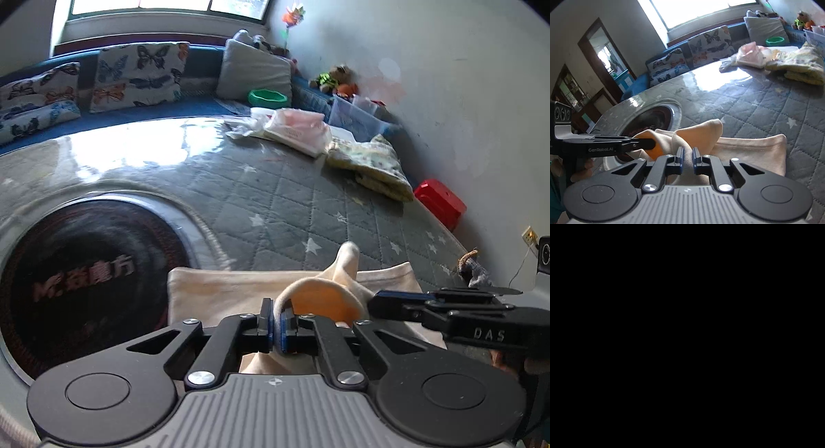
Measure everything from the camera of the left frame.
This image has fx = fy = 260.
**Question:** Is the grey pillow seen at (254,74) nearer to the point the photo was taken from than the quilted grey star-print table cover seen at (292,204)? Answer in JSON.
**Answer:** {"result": false}

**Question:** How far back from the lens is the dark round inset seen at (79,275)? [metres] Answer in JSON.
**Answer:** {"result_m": 0.19}

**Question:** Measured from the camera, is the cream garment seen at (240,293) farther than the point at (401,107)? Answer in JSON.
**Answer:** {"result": false}

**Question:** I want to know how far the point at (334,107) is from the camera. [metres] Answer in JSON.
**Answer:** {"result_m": 1.50}

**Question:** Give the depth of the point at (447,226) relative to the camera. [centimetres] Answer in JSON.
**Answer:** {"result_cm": 115}

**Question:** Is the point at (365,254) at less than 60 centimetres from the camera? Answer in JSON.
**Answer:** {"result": true}

